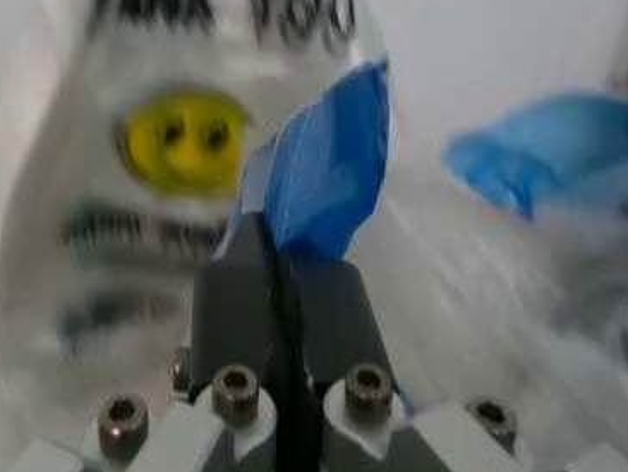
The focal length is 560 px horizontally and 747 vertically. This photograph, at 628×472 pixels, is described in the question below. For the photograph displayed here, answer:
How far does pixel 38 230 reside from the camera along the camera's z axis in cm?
38.7

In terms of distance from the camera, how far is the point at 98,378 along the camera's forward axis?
18.05 inches

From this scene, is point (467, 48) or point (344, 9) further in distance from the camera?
point (467, 48)

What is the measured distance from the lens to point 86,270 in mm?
431

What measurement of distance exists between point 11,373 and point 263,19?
279 mm

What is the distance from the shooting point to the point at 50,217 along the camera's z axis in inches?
15.54

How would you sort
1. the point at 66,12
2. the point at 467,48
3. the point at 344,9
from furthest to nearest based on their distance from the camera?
the point at 467,48
the point at 344,9
the point at 66,12

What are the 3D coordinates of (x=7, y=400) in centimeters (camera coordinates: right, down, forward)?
(-23.8, 9.7, 39.9)

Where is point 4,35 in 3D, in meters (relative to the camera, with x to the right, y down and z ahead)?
(-0.216, -0.106, 0.358)

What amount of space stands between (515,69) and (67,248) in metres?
0.466

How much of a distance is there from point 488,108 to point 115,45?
39.1cm

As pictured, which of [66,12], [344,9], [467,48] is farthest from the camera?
[467,48]

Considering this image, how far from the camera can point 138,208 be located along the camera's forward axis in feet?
1.408

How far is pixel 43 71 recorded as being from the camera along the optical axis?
1.245 ft

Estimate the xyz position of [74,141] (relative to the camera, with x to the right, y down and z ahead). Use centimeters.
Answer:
(-17.9, -5.3, 39.3)

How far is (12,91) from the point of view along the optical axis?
372mm

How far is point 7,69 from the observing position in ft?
1.202

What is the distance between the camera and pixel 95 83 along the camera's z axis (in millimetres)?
395

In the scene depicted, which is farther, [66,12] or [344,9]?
[344,9]

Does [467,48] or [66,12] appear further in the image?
[467,48]

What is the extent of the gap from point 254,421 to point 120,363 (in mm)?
419

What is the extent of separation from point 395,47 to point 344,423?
1.551 ft

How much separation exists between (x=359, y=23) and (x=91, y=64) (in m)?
0.198
